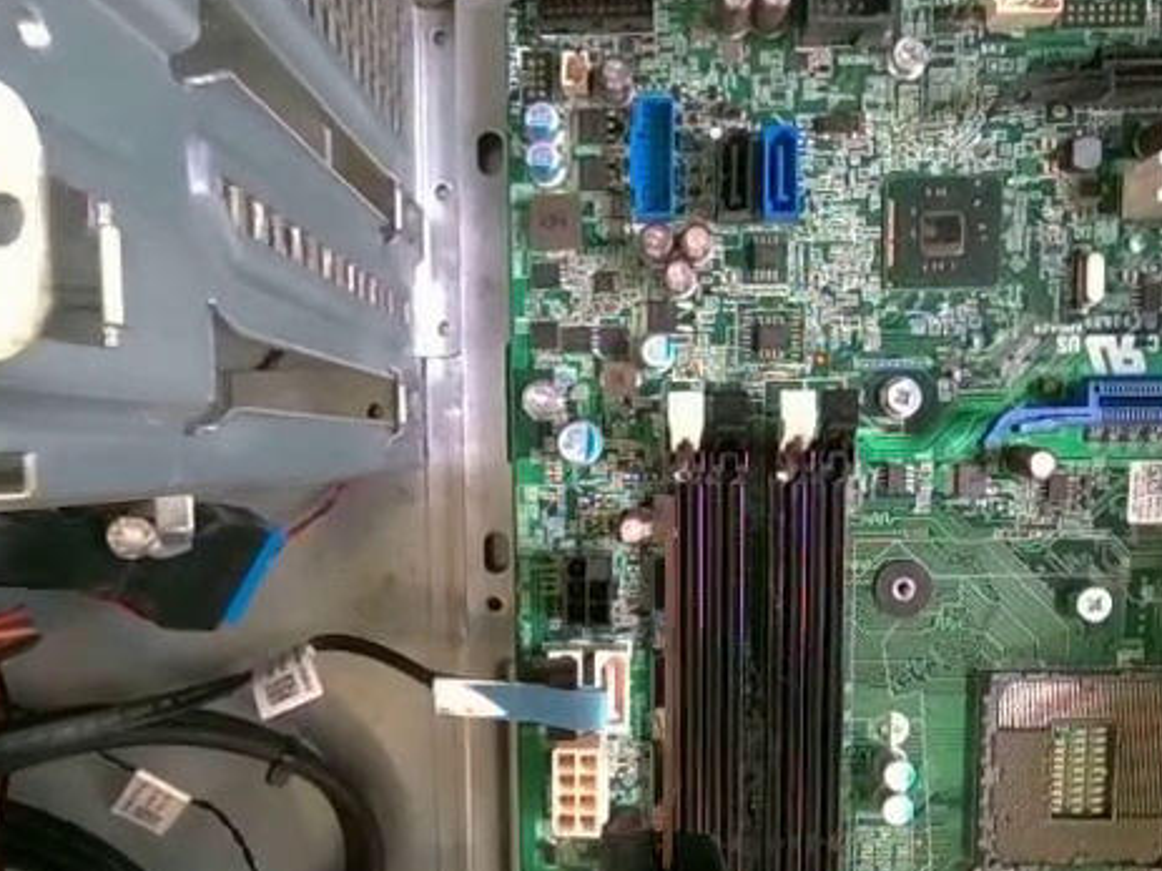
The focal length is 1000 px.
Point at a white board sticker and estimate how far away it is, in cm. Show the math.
Pixel: (1155, 495)
Edge pixels: (1155, 460), (1155, 525)
Span in pixels = 525 − 460 = 65 px
Actual span ≈ 1.3 cm
Distance = focal length × actual span ÷ span in pixels = 1000 × 1.3 ÷ 65 = 20.0 cm
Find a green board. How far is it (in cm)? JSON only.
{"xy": [967, 603], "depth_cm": 20.5}
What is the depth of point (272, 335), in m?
0.122
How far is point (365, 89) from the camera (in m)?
0.167
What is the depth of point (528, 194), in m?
0.199
